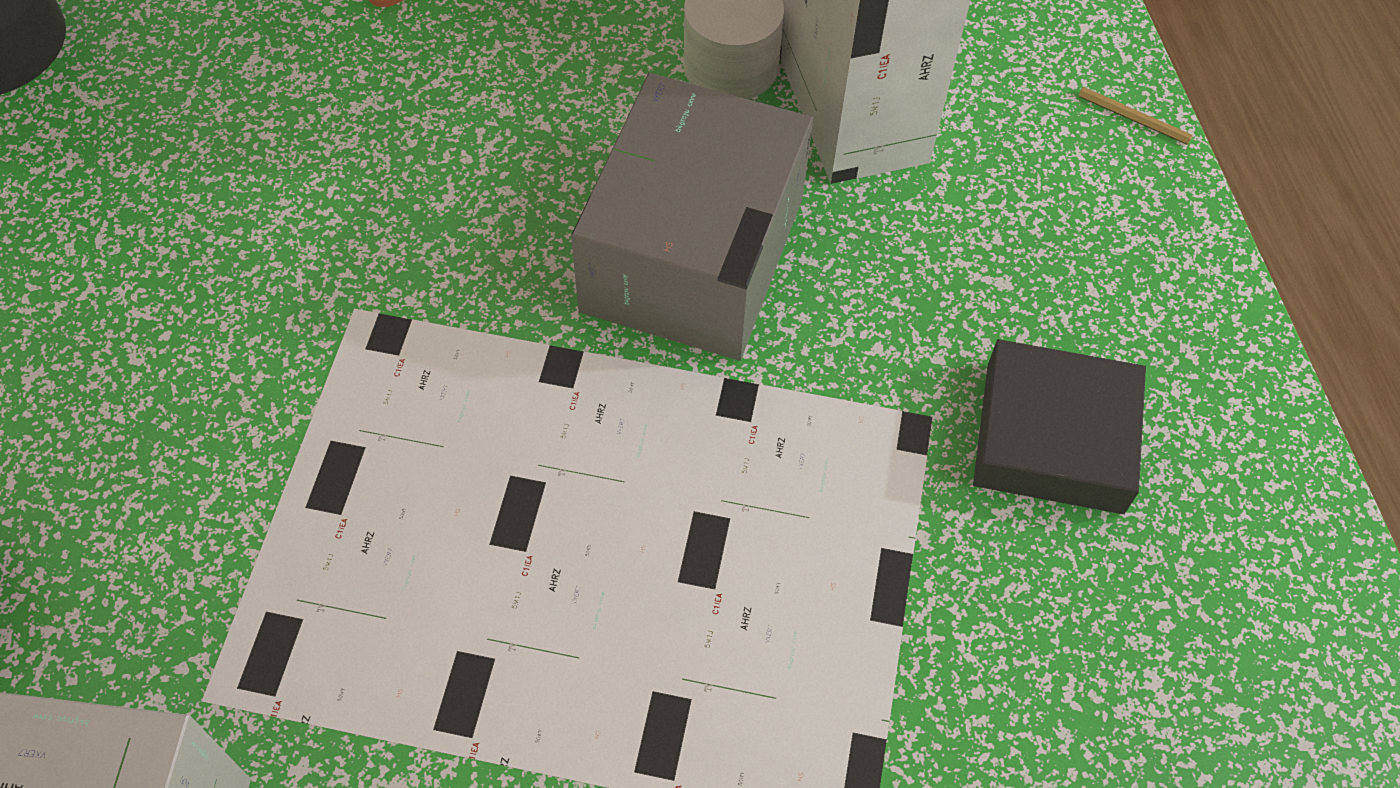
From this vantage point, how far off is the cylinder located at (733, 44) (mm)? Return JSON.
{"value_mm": 767}
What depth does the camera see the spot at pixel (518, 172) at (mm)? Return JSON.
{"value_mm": 778}
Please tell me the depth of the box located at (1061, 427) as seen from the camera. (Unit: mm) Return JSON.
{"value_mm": 677}
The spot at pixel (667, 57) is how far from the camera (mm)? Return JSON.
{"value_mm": 821}
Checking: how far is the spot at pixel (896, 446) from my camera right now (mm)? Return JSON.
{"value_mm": 699}
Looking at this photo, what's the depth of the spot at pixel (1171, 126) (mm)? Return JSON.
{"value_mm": 796}
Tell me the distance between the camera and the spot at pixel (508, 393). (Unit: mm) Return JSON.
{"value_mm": 709}
